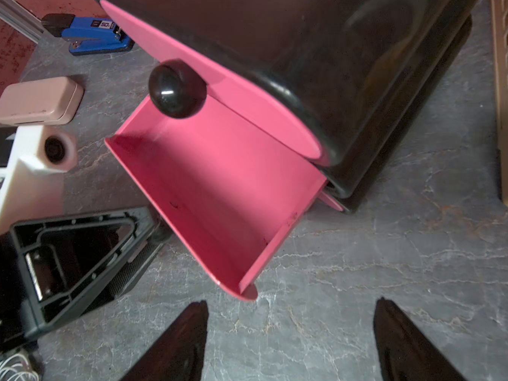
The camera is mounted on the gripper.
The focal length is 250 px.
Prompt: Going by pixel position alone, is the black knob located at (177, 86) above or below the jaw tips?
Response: above

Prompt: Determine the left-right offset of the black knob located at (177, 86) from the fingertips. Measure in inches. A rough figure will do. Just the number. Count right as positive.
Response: -2

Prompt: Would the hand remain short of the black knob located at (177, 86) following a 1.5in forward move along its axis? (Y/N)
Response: Y

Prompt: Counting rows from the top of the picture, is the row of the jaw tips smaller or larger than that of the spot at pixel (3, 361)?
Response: smaller

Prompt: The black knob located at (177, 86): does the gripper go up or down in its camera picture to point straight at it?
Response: up

